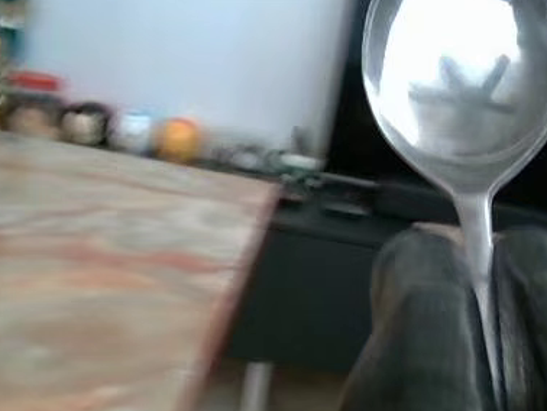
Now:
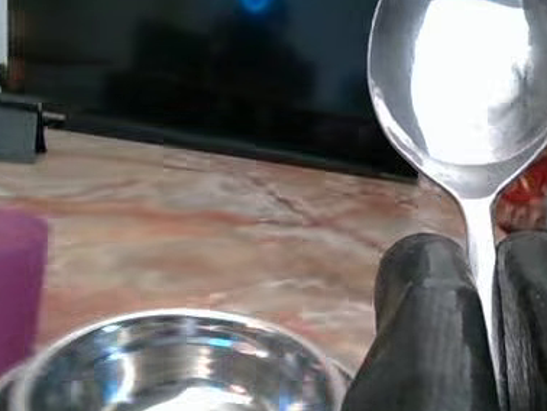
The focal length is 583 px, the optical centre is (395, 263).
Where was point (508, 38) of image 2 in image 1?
moved
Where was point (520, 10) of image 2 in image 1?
moved
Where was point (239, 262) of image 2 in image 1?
[159, 332]
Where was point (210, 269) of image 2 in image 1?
[114, 342]
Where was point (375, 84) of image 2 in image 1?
moved
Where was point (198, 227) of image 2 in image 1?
[134, 274]
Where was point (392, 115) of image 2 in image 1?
moved
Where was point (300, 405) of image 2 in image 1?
out of view
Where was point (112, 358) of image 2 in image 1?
out of view
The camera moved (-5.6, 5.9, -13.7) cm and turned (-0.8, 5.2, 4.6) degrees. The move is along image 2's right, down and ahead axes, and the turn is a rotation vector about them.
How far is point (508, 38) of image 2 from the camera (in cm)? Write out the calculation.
Match in image 1: it moved, so can't triangulate
Depth ≈ 12.2 cm
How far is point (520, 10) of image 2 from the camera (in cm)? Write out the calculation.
Match in image 1: it moved, so can't triangulate
Depth ≈ 12.1 cm
